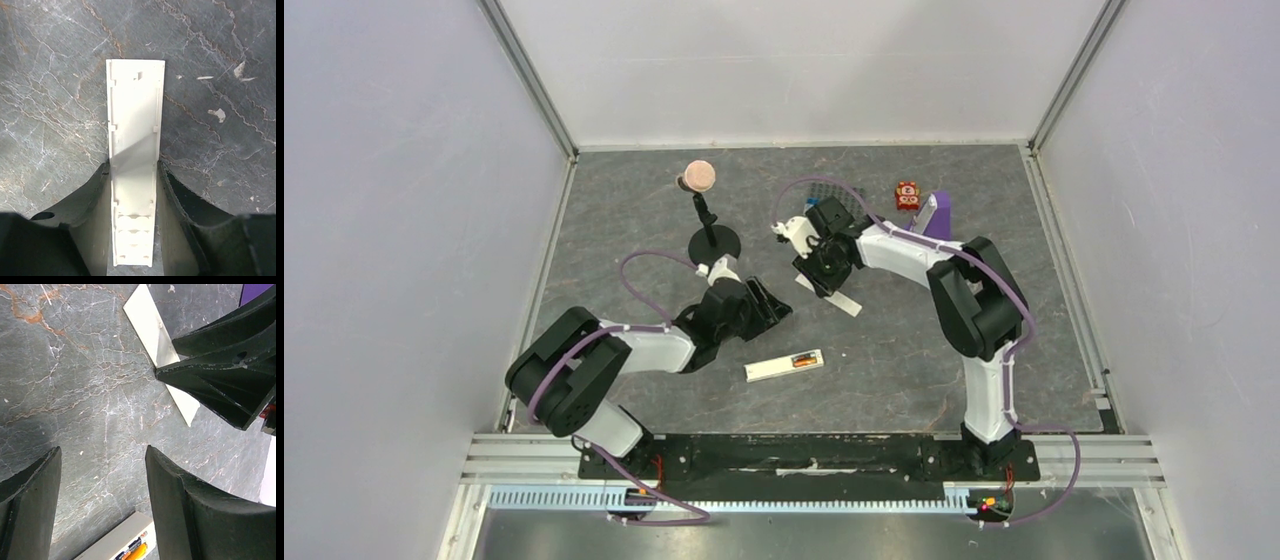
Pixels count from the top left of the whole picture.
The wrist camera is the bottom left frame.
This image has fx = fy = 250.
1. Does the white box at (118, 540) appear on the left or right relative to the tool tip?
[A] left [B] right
[B]
